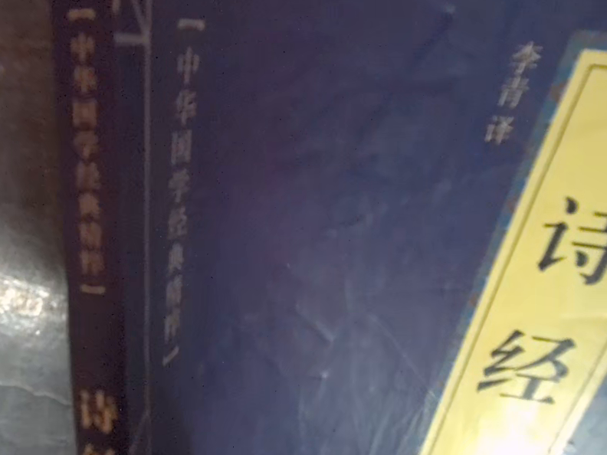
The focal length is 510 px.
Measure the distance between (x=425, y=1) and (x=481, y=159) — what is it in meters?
0.029

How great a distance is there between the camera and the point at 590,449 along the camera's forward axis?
147mm

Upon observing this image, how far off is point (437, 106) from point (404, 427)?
68mm

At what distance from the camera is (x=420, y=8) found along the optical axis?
9.6cm

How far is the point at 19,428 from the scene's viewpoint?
11.0 centimetres

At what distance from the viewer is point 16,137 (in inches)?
3.32

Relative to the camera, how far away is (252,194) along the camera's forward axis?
9.8 cm

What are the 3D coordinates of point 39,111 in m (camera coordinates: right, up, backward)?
(-0.047, 0.020, -0.084)

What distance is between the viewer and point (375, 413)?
12.7 centimetres

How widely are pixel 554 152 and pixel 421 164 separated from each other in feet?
0.074

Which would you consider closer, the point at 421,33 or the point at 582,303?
the point at 421,33

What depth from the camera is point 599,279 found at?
0.124m

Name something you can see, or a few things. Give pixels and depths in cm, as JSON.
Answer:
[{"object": "yellow title label", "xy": [597, 263], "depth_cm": 12.2}]

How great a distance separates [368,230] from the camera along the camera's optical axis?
4.29 inches

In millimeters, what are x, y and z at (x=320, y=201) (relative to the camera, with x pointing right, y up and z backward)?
(2, 5, -104)

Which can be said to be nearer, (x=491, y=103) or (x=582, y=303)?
(x=491, y=103)
